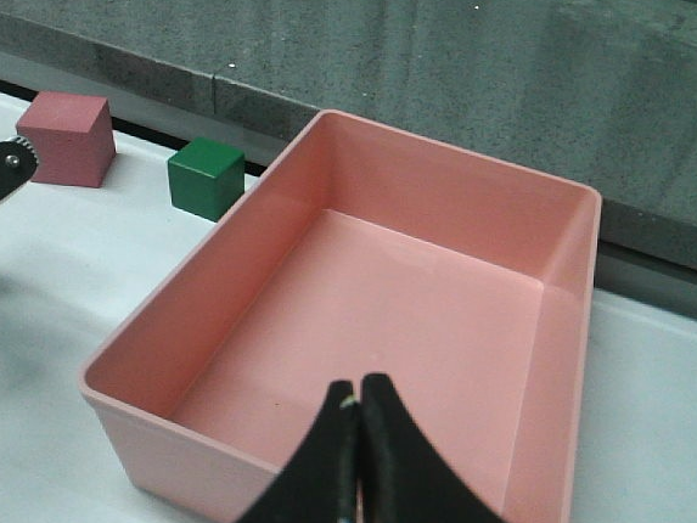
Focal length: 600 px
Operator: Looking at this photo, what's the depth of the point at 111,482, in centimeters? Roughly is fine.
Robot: 36 centimeters
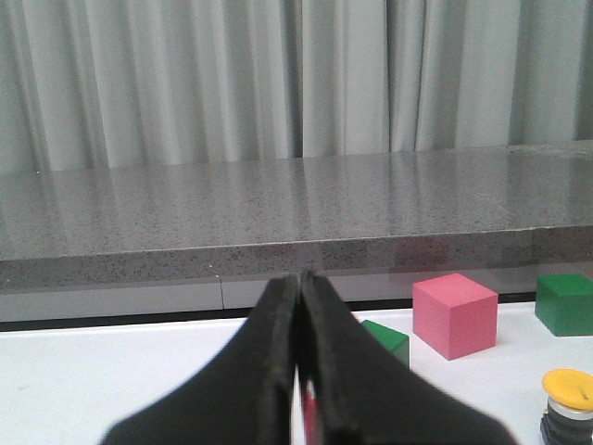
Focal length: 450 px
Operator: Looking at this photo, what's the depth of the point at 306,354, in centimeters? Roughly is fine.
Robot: 10 centimeters
